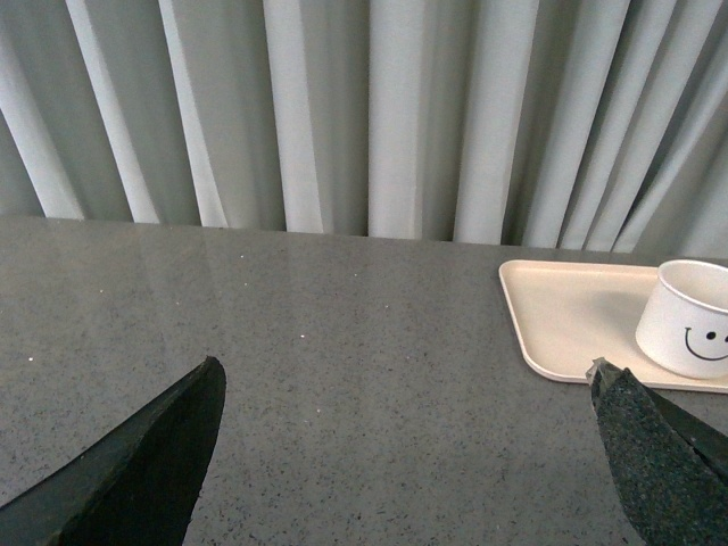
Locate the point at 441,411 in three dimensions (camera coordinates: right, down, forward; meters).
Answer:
(0.070, 0.116, 0.401)

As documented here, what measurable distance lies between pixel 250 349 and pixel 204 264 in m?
0.214

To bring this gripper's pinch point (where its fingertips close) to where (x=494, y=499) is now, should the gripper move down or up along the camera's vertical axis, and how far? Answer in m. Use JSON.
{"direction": "down", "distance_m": 0.139}

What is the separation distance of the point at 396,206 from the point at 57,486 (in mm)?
639

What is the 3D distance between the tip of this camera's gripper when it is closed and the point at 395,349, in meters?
0.377

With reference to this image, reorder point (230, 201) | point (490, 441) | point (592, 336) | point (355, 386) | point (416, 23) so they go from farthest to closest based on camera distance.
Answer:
point (230, 201), point (416, 23), point (592, 336), point (355, 386), point (490, 441)

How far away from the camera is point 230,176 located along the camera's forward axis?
68.3 centimetres

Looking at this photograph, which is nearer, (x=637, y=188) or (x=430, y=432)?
(x=430, y=432)

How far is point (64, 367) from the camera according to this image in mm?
448

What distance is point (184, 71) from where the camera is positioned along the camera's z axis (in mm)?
569

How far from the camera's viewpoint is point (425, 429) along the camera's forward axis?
384 millimetres

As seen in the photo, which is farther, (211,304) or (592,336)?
(211,304)

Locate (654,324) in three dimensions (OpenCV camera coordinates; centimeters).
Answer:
(28.7, 4.4, 44.4)

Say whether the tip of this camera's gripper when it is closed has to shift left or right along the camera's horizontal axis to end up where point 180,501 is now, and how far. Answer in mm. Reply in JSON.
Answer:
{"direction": "left", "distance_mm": 42}

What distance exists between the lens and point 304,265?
633 mm

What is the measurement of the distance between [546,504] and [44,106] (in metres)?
0.802

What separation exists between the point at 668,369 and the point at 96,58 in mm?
756

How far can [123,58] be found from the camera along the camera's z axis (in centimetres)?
59.4

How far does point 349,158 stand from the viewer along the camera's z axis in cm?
68.0

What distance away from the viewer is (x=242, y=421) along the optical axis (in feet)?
1.279

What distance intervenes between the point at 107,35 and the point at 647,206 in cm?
74.5

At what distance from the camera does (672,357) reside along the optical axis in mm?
437

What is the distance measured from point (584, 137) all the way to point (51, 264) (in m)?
0.738

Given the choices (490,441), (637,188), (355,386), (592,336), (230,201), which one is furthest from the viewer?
(230,201)

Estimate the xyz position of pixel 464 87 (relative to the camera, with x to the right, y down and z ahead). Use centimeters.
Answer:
(13.4, -25.6, 59.9)

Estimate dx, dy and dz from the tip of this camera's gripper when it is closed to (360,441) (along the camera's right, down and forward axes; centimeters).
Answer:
(-1.2, 11.2, 27.1)

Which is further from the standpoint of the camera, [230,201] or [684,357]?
[230,201]
